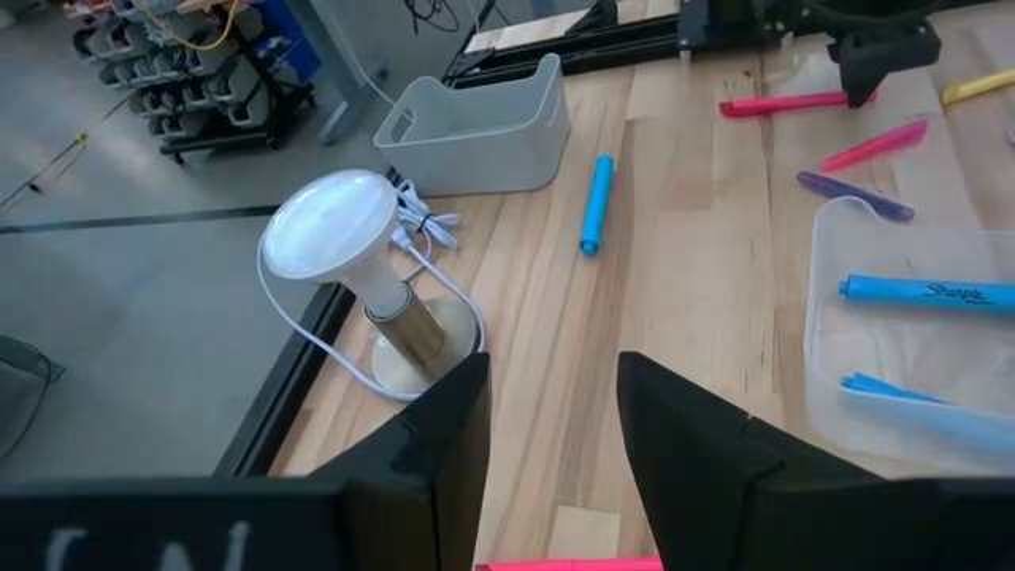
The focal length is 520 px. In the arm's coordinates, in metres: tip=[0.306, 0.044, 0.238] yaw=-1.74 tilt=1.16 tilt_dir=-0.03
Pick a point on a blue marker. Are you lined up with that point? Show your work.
Blue marker: at (597, 205)
Where the gripper would land if lowered vertically: below the picture
Gap right in the picture ≈ 0.008 m
Gap up in the picture ≈ 0.330 m
Picture right, in the arm's axes = (cos(yaw), sin(yaw)) = (cos(-1.74), sin(-1.74)) = (-0.168, -0.986)
Picture up, in the arm's axes = (-sin(yaw), cos(yaw)) = (0.986, -0.168)
Move = gap right × picture right + gap up × picture up = 0.008 × (-0.168, -0.986) + 0.330 × (0.986, -0.168) = (0.324, -0.063) m
Target = tip + move = (0.306, 0.044) + (0.324, -0.063) = (0.630, -0.019) m
Length of the move = √(0.324² + (-0.063)²) = 0.330 m
Lined up (within 0.02 m)? 0.330 ≥ 0.02, so no
